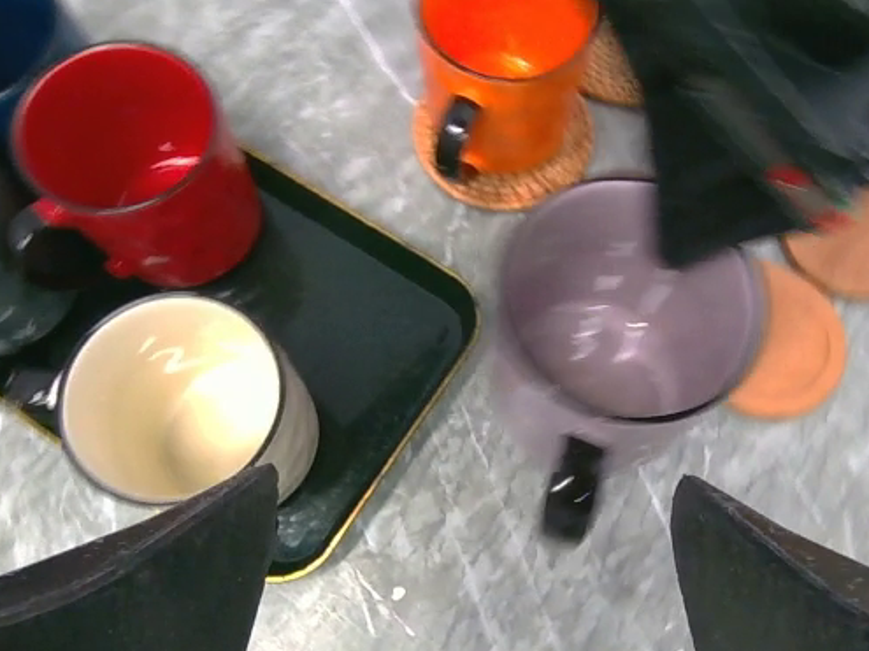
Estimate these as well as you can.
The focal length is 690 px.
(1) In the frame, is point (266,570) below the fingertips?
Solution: Yes.
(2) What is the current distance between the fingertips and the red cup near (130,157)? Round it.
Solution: Around 31 centimetres.
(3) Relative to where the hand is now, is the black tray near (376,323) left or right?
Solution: Left.
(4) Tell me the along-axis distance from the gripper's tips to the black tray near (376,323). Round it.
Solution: Around 19 centimetres.
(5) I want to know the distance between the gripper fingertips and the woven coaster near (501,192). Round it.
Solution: Around 28 centimetres.
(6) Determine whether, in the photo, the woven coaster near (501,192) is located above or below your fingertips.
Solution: Above.
